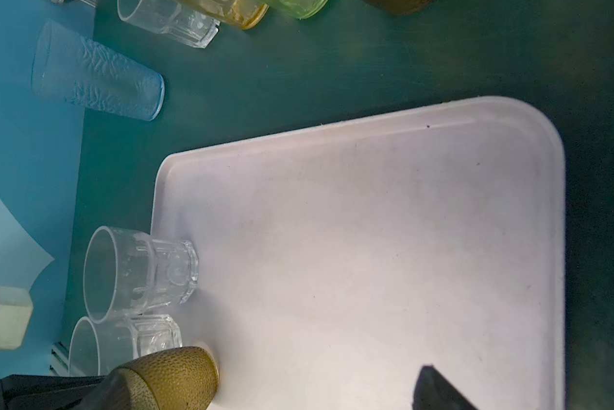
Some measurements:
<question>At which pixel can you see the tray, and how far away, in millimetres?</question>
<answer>(375, 261), 214 millimeters</answer>
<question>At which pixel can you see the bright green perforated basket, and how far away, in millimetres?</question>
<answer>I can't find the bright green perforated basket in this picture.</answer>
